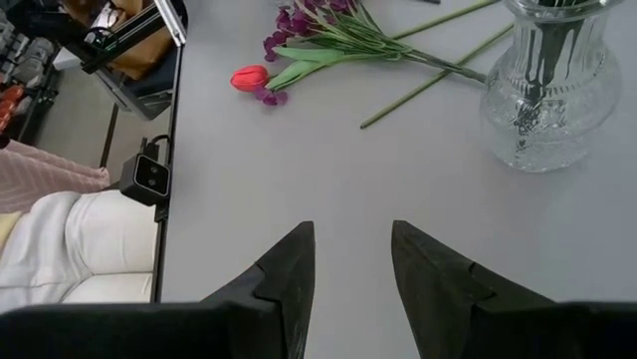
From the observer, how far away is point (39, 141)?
124.29 inches

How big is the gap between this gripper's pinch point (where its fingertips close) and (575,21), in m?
0.133

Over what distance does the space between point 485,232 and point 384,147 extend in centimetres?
11.2

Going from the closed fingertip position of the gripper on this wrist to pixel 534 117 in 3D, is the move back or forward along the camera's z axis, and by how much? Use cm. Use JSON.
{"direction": "forward", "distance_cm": 7.3}

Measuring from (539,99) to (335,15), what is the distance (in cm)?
26.7

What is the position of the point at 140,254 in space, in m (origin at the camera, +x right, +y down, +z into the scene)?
(-0.335, 0.129, 0.587)

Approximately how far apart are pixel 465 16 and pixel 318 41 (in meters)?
0.160

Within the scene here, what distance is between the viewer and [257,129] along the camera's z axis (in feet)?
1.244

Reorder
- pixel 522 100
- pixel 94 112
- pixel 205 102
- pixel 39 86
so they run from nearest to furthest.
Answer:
pixel 522 100, pixel 205 102, pixel 94 112, pixel 39 86

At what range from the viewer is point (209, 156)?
0.396 meters

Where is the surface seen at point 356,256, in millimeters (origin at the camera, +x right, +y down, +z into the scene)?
(27, 58, 260)

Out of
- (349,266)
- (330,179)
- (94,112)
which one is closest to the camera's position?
(349,266)

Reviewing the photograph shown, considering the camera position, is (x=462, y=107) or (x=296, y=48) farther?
(x=296, y=48)

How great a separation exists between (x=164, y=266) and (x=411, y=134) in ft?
0.951

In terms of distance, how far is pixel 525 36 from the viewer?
0.505 ft

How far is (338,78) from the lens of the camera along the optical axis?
0.358 meters

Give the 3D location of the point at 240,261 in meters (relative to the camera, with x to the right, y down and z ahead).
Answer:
(-0.079, 0.073, 0.307)

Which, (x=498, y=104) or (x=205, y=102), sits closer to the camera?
(x=498, y=104)

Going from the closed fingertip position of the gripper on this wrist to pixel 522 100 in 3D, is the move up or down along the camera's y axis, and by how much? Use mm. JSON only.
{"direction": "up", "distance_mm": 66}

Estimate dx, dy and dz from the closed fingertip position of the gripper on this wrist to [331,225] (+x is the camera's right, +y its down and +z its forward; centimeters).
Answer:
(-0.3, 1.7, 17.3)

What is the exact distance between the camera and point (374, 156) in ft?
0.963

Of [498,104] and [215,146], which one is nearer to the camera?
[498,104]

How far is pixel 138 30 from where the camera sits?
655mm

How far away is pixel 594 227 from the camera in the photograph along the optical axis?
201mm

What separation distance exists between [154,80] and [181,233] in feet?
3.595

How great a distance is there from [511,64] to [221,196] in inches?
11.50

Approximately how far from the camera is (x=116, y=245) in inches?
23.33
